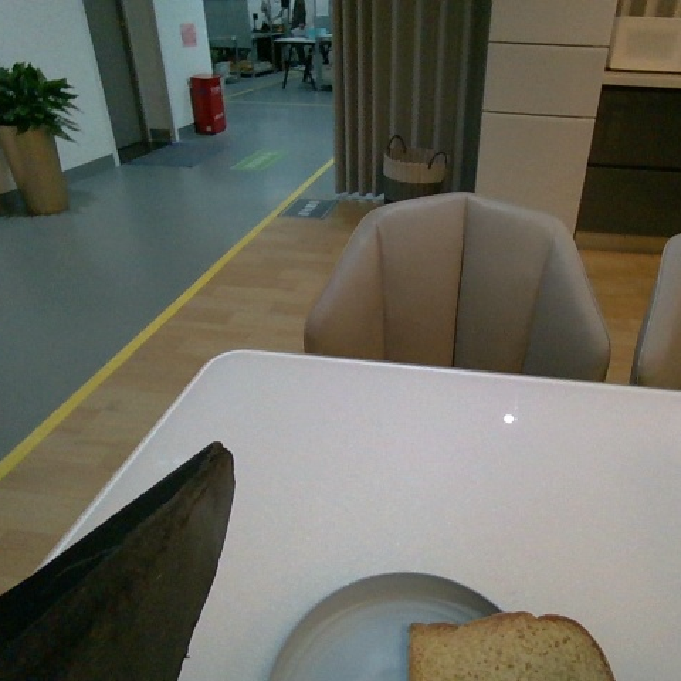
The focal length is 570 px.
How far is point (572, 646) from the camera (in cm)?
39.6
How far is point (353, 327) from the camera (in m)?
0.939
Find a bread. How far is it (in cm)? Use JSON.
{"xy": [507, 646], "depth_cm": 40.6}
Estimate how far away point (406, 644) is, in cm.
44.1
